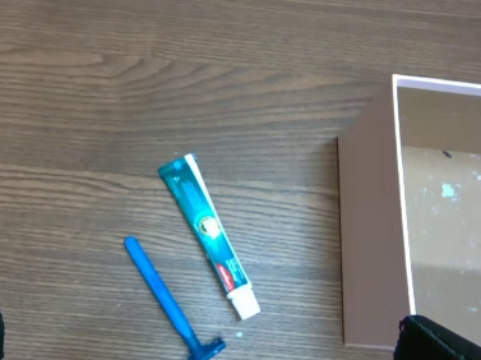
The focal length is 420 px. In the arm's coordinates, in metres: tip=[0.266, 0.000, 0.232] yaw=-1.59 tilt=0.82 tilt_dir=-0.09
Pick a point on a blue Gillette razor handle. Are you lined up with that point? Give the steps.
Blue Gillette razor handle: pixel (203, 352)
Where the gripper would land if lowered vertically: (170, 336)
Gap right in the picture ≈ 0.024 m
Gap up in the picture ≈ -0.012 m
Picture right, in the arm's axes = (cos(yaw), sin(yaw)) = (cos(-1.59), sin(-1.59)) = (-0.019, -1.000)
Picture up, in the arm's axes = (-sin(yaw), cos(yaw)) = (1.000, -0.019)
Move = gap right × picture right + gap up × picture up = 0.024 × (-0.019, -1.000) + (-0.012) × (1.000, -0.019) = (-0.012, -0.024) m
Target = tip + move = (0.266, 0.000) + (-0.012, -0.024) = (0.254, -0.024) m
Length of the move = √((-0.012)² + (-0.024)²) = 0.027 m
Lined up (within 0.02 m)? 0.027 ≥ 0.02, so no
